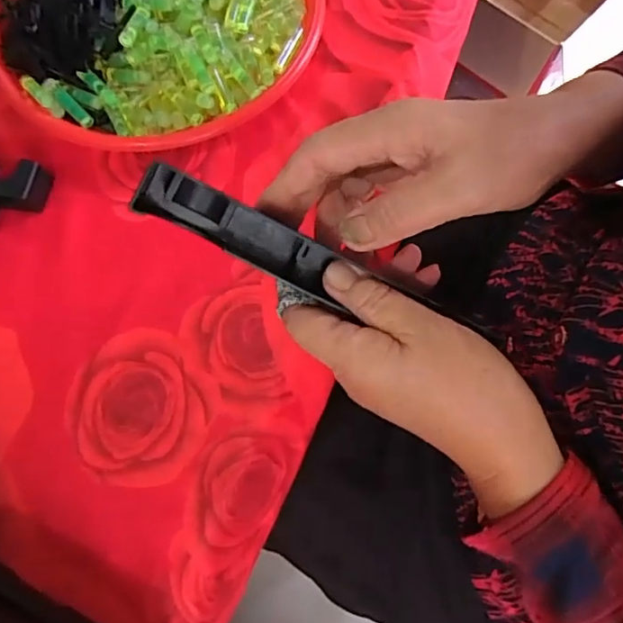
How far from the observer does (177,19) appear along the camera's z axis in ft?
1.323

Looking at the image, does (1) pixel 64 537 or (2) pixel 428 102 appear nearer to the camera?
(2) pixel 428 102

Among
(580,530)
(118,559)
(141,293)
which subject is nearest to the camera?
(580,530)

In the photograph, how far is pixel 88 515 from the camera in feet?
1.131

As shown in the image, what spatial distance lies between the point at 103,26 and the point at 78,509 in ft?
1.083

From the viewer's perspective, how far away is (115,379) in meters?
0.361

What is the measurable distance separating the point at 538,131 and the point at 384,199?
7.5 centimetres

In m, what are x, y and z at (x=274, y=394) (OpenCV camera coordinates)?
(-0.023, 0.053, 0.354)

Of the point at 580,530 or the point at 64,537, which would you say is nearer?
the point at 580,530

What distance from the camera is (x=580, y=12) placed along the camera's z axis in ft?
3.549

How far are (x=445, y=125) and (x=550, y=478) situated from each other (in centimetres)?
16.2

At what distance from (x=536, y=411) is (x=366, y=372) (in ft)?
0.256

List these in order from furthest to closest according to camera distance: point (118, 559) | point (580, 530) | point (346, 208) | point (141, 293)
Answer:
point (141, 293), point (118, 559), point (346, 208), point (580, 530)

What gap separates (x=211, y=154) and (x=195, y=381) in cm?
17.1

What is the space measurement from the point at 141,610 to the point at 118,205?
0.260m

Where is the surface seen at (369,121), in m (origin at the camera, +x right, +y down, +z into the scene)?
(0.027, -0.088, 0.238)

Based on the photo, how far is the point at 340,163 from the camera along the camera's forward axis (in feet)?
0.808

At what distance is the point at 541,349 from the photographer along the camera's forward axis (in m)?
0.301

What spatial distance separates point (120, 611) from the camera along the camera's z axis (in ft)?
1.090

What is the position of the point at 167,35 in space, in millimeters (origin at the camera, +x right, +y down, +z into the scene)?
(-105, -204, 392)

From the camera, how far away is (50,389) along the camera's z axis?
367 mm

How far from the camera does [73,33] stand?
1.263 feet

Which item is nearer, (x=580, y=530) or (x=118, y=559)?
(x=580, y=530)
